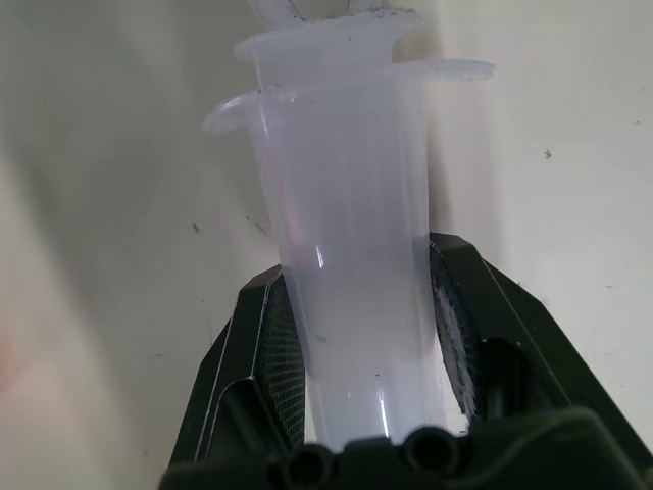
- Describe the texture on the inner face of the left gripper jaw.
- a fine grid-like texture
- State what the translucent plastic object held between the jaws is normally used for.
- injecting or drawing up fluids
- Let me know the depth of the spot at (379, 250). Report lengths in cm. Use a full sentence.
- The spot at (379, 250) appears at a camera distance of 8.2 centimetres.
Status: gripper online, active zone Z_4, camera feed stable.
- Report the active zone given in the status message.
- Z_4
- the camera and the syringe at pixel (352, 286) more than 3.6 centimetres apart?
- yes
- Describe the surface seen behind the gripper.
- a smooth, whitish surface with small dark specks
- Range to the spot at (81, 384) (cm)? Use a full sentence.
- Seen from the camera, the spot at (81, 384) lies at a depth of 14.0 centimetres.
